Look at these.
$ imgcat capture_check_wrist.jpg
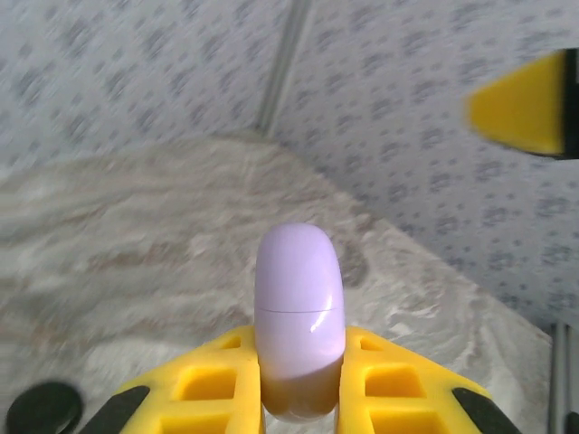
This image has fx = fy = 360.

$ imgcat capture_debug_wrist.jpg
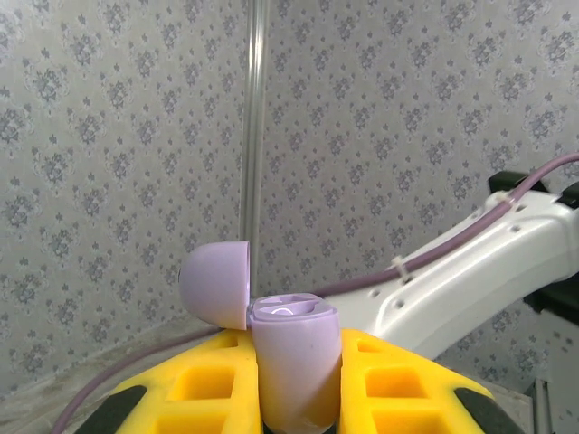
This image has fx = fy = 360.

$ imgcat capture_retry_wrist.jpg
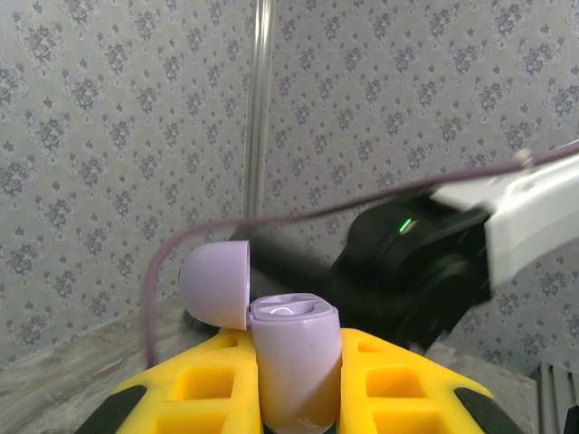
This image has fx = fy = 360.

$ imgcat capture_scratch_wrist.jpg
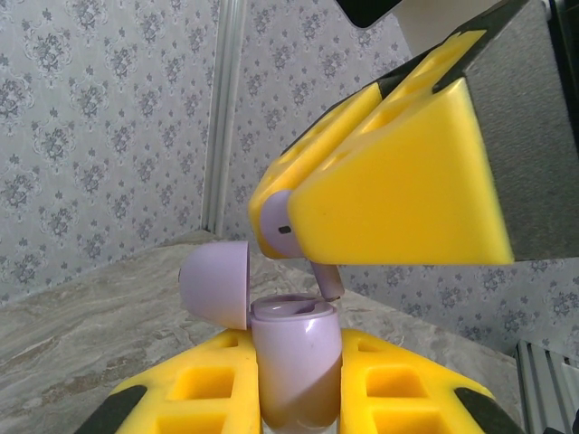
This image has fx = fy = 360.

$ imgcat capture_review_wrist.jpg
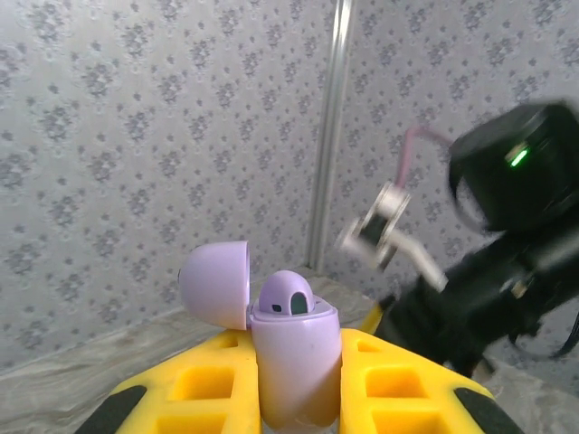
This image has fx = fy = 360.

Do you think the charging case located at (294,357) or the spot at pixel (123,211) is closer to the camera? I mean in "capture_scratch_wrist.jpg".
The charging case located at (294,357)
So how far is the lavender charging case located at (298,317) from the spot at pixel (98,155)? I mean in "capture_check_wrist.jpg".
22.8 in
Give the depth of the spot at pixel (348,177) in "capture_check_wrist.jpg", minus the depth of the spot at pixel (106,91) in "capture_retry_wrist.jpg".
7.2 in
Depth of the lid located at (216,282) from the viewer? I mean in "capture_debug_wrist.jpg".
3.1 in
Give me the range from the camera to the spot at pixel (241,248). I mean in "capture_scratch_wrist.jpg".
3.1 in
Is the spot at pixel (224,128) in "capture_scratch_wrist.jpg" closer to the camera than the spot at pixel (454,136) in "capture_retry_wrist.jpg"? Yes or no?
No
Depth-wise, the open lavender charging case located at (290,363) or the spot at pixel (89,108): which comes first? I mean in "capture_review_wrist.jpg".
The open lavender charging case located at (290,363)
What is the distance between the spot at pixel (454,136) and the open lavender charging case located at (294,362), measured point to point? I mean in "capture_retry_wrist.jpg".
28.9 in
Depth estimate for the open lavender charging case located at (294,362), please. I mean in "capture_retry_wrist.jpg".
2.9 in
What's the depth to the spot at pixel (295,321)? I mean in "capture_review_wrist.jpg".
2.8 in
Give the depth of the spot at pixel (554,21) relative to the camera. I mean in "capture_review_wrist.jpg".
23.5 in
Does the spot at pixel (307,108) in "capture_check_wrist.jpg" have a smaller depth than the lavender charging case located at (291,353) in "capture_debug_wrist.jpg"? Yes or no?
No
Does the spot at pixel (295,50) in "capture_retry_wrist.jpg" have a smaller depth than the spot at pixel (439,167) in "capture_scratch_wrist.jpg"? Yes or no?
No
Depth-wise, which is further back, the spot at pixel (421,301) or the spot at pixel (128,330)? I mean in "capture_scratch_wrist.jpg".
The spot at pixel (421,301)
